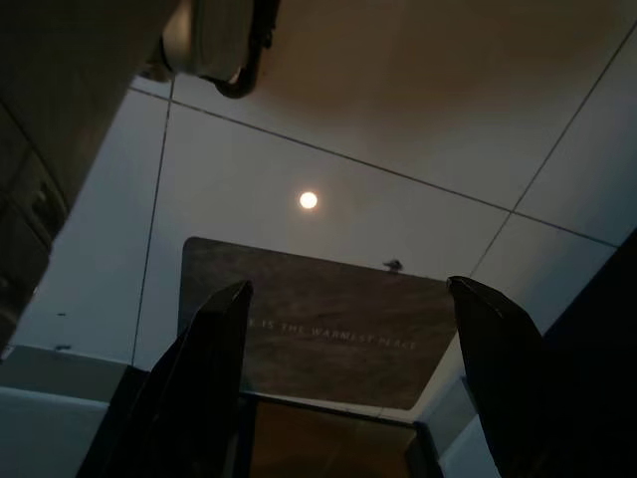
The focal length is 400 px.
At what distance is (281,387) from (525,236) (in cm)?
57.5

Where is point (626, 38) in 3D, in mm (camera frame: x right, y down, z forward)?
(410, -252, 532)

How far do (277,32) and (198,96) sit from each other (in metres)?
0.138

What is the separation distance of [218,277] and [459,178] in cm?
44.0

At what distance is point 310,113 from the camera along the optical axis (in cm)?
56.7

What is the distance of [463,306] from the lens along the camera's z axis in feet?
0.341

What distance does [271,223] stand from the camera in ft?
2.170

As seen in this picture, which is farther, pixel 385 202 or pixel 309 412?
pixel 309 412

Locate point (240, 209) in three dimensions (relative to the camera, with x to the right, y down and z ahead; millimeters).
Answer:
(-122, -33, 646)

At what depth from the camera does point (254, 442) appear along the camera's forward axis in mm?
849

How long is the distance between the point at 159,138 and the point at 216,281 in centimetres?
26.8

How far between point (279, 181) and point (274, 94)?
0.432 ft

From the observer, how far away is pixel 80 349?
2.663 feet

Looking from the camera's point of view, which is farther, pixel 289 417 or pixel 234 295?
pixel 289 417

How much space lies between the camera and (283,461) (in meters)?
0.853

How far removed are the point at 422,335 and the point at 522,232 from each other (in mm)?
276

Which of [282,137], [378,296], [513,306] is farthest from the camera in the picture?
[378,296]

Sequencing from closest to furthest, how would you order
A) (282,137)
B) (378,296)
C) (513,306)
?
(513,306) → (282,137) → (378,296)

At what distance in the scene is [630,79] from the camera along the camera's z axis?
55.9 centimetres

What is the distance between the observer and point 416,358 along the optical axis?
2.745 ft

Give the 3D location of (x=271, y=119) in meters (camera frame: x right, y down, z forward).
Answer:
(-0.064, -0.157, 0.570)

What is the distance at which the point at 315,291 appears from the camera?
738mm

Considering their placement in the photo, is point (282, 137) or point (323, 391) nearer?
point (282, 137)
